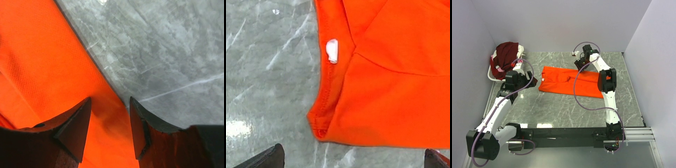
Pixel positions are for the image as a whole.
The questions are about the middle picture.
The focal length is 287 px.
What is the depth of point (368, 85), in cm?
32.4
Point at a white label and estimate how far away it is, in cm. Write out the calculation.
Pixel: (332, 52)
Edges: (332, 39), (332, 63)
Apparent span = 63 - 39 = 24 px
Real span ~ 2.7 cm
Depth = focal length * real span / apparent span = 287 * 2.7 / 24 = 32.3 cm
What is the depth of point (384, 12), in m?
0.345
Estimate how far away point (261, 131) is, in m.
0.292
